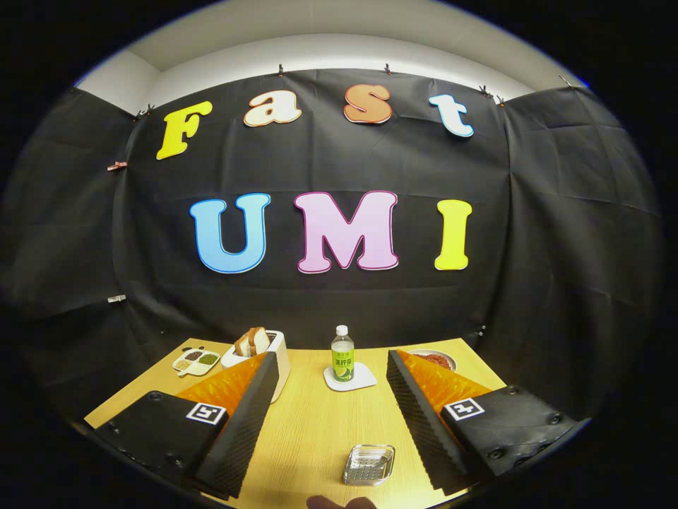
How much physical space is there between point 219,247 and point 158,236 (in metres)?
0.324

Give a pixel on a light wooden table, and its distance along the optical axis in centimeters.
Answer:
[306, 431], 36.4 centimeters

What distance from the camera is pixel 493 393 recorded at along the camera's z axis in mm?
66

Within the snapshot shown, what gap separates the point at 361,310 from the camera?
0.825 meters

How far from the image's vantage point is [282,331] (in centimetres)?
83.3

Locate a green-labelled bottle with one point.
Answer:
(342, 358)

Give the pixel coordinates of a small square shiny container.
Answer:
[368, 464]

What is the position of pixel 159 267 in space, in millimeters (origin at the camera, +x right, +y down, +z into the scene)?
(-778, 55, 783)

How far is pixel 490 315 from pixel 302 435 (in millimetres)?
958

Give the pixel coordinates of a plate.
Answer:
(436, 358)

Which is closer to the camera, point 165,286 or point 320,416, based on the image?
point 320,416

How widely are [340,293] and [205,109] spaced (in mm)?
1104

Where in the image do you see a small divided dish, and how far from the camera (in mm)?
(196, 361), 623 mm

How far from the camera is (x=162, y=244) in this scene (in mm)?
769

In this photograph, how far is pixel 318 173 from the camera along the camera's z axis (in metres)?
0.762

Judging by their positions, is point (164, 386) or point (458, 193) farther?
point (458, 193)

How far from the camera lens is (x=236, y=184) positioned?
2.472ft

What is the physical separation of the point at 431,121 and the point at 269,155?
0.667 meters

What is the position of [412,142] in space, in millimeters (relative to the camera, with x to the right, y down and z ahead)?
(281, -494, 761)

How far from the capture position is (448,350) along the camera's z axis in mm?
688

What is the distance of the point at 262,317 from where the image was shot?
0.824 metres
